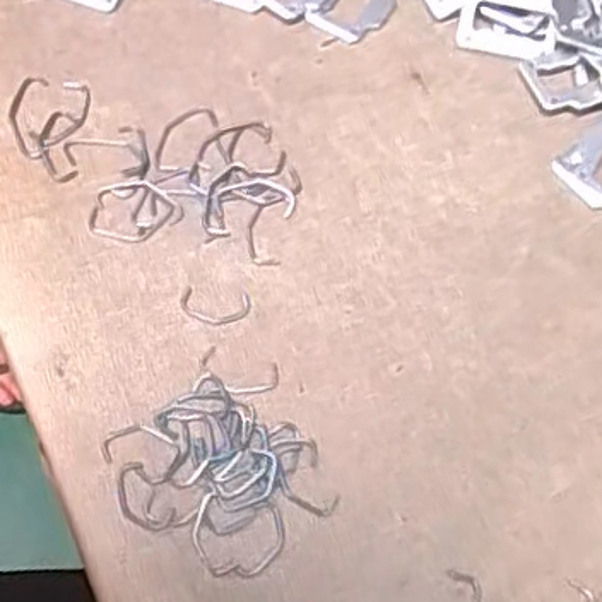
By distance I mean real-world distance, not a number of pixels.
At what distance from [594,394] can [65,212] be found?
0.254m

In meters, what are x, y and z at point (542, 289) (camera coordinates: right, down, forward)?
(0.112, -0.005, 0.454)

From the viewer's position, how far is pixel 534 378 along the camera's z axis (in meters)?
0.434

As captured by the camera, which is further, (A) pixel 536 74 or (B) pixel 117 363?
(A) pixel 536 74

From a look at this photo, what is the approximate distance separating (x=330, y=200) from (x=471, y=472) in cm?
14.3

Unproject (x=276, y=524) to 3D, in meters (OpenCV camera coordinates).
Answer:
(-0.010, 0.091, 0.399)

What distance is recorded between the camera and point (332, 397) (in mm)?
423

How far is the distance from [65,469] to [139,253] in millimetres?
104

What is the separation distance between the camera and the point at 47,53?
48.9 centimetres

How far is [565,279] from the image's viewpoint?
1.498 feet

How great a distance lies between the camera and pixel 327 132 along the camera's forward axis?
483 mm

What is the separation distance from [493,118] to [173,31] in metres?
0.172

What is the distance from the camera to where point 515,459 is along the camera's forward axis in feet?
1.373

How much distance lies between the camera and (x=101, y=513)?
1.288 ft

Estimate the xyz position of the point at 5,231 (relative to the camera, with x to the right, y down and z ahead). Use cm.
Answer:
(-13.6, -3.2, 44.4)

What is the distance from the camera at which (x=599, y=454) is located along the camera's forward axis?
42.2 centimetres

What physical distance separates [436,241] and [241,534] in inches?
6.50

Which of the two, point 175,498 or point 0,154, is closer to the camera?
point 175,498

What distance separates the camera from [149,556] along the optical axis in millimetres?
389

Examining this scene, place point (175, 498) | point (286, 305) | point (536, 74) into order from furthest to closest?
point (536, 74) > point (286, 305) > point (175, 498)

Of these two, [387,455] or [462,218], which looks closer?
[387,455]

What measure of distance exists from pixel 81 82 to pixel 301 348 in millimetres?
178

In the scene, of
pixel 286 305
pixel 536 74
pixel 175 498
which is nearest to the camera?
pixel 175 498
